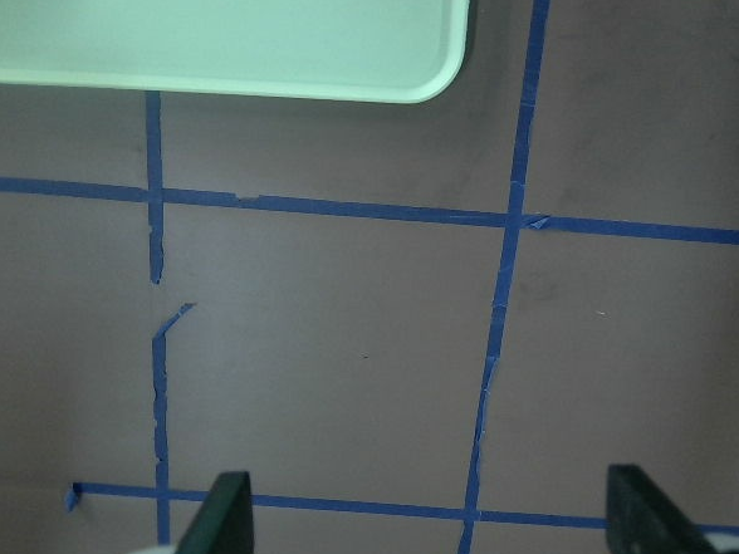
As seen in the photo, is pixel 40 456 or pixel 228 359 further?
pixel 40 456

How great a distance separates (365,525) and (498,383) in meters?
0.161

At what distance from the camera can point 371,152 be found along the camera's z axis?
0.385 m

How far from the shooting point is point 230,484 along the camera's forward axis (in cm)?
13.8

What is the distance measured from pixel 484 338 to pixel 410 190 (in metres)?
0.121

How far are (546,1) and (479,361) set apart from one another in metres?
0.244

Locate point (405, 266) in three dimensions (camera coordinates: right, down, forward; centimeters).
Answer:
(2.5, -0.7, 40.7)

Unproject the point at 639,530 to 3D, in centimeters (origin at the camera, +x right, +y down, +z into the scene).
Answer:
(5.9, 5.6, 12.7)

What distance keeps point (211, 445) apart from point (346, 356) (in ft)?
0.423

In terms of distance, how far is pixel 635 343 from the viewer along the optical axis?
0.419 meters

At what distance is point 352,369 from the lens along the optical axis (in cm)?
43.1

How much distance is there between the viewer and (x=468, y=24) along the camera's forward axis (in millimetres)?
360

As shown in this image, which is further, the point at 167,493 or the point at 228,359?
the point at 167,493

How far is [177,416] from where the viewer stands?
0.446m

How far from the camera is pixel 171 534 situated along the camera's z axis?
1.567 feet

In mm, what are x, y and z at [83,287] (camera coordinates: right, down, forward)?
(-203, 7, 418)

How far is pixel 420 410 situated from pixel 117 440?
9.21 inches

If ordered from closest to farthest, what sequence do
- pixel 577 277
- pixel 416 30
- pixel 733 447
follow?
pixel 416 30, pixel 577 277, pixel 733 447

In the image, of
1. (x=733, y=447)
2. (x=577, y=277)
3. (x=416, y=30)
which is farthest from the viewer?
(x=733, y=447)

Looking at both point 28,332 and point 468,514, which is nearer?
point 28,332

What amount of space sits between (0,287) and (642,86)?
0.459m

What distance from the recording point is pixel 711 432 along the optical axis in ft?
1.439

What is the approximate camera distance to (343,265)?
408 mm
